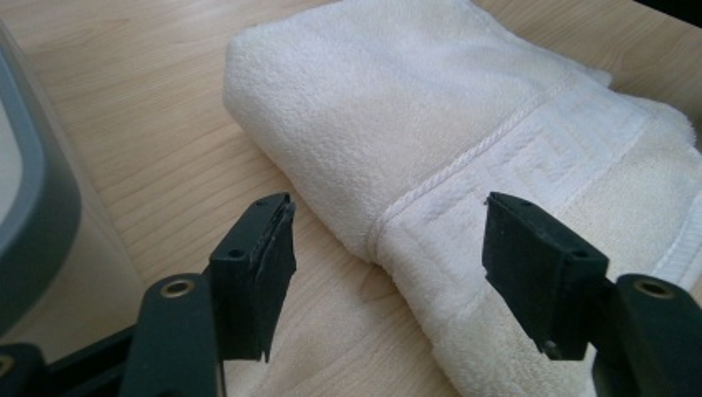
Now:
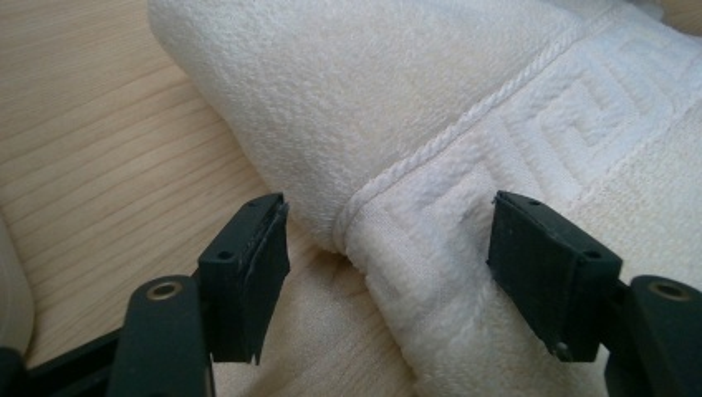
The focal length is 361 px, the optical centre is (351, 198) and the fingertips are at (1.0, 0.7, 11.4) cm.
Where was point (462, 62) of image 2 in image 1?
[452, 125]
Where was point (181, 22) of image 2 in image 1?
[250, 100]
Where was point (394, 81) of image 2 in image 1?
[405, 137]
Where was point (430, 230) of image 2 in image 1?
[434, 238]
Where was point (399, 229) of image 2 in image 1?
[411, 238]
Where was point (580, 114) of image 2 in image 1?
[542, 159]
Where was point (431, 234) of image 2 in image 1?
[434, 241]
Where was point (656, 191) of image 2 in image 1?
[599, 216]
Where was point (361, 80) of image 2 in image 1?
[381, 136]
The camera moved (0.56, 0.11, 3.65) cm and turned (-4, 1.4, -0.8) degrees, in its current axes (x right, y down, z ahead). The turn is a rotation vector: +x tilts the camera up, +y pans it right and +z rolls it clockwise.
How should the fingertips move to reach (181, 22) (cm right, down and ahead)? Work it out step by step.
In image 1: (250, 100)
Lens distortion: small
With the camera's turn undone = (250, 100) rotated by (4, -1.4, 0.8) degrees = (240, 70)
Disparity in x = 240 − 181 = 59 px
Pixels from centre = 240 − 351 = -111 px
Depth = (focal length × move right − pixels from centre × move ahead) / disparity = (361 × 0.56 − (-111) × 3.65) / 59 = (202.16 − (-405.15)) / 59 = 607.31 / 59 = 10.3 cm
Right of the camera = (x − centre x) × depth / focal length = (181 − 351) × 10.3 / 361 = -4.9 cm
Down from the camera = (y − centre y) × depth / focal length = (22 − 198) × 10.3 / 361 = -5.0 cm
Offset = (right, down, depth) − fingertips = (-4.9, -5.0, 10.3) − (1.0, 0.7, 11.4) = (-5.9, -5.7, -1.1) cm
Between the fingers? no
